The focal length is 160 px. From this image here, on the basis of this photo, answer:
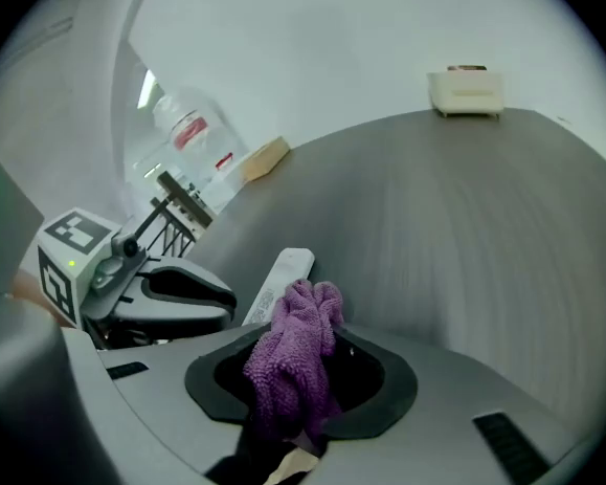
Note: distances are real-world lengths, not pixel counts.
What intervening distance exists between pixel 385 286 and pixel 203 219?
2.327m

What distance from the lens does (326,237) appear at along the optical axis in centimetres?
21.0

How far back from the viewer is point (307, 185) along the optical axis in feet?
1.124

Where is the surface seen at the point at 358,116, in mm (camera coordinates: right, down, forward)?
(216, -489, 500)

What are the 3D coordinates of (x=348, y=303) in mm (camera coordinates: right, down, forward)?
(42, 57, 139)

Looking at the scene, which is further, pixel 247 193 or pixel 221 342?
pixel 247 193

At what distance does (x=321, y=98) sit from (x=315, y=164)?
1.172 feet

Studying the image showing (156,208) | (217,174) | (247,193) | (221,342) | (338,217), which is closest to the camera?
(221,342)

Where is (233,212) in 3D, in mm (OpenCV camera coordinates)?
(-224, -99, 481)

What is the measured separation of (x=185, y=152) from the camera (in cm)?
57.4

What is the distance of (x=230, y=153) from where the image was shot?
2.216ft

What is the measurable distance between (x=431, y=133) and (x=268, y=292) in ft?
1.514

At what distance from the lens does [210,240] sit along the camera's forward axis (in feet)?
1.401

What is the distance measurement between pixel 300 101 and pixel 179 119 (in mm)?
526

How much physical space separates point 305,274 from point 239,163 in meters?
0.706

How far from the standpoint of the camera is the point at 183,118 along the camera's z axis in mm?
475

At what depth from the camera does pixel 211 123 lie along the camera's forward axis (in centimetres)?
56.1

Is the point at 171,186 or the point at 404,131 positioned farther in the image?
the point at 171,186

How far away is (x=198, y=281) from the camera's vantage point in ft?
0.456

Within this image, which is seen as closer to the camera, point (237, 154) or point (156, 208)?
point (237, 154)

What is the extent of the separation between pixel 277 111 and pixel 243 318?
78.3 centimetres

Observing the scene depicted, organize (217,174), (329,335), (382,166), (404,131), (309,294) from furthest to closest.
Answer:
1. (217,174)
2. (404,131)
3. (382,166)
4. (309,294)
5. (329,335)

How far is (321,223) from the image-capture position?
0.233 metres
